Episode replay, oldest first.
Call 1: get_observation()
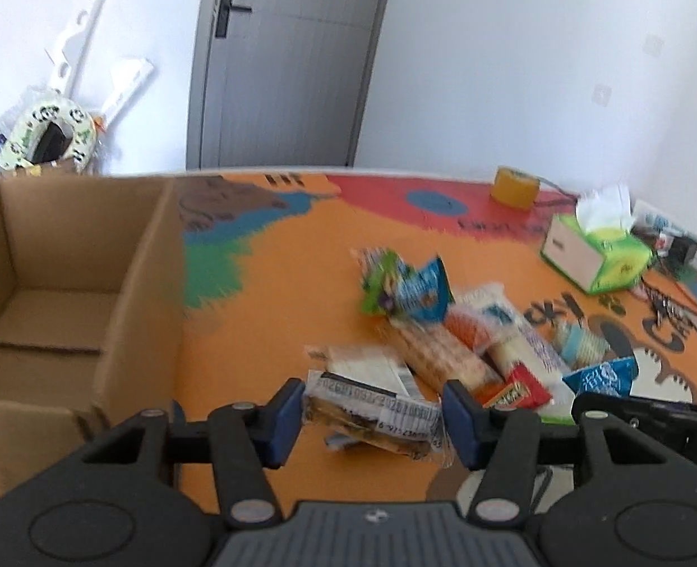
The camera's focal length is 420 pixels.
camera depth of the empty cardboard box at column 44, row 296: 26.6 cm
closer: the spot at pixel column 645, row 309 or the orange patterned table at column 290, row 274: The orange patterned table at column 290, row 274
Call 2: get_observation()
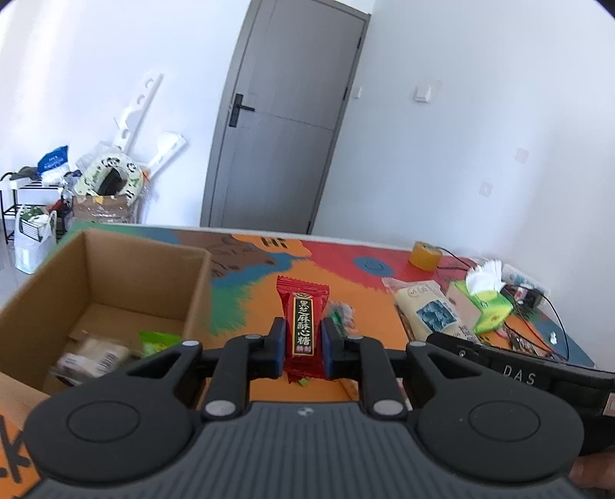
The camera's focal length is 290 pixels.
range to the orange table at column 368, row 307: 45.2 cm
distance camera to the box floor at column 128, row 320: 27.2 cm
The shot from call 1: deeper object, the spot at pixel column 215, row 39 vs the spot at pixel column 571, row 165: The spot at pixel column 215, row 39
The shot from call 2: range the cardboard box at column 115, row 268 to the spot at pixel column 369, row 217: 144.6 cm
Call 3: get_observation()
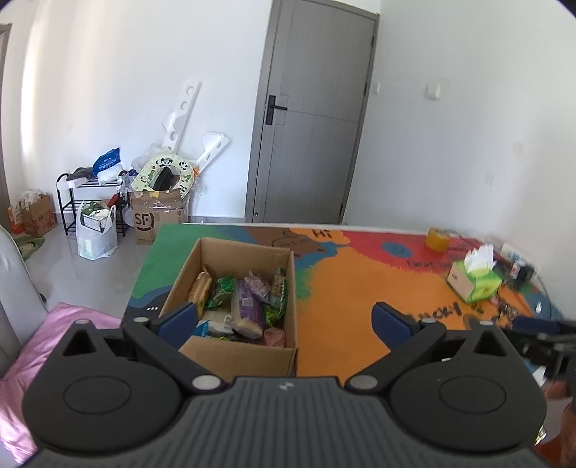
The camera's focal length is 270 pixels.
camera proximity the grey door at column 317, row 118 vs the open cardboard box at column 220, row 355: The open cardboard box
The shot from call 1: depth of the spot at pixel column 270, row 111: 184.5 cm
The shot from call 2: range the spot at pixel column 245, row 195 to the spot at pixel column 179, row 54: 110.7 cm
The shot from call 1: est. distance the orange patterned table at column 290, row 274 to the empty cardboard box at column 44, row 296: 21.9 cm
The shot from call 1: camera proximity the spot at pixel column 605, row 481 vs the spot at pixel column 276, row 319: The spot at pixel column 605, row 481
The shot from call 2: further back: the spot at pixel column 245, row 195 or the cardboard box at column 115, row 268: The spot at pixel column 245, row 195
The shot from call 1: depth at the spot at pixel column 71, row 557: 4.1 cm
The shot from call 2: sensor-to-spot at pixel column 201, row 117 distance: 158.9 cm
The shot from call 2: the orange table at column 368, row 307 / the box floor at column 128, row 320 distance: 35.1 cm
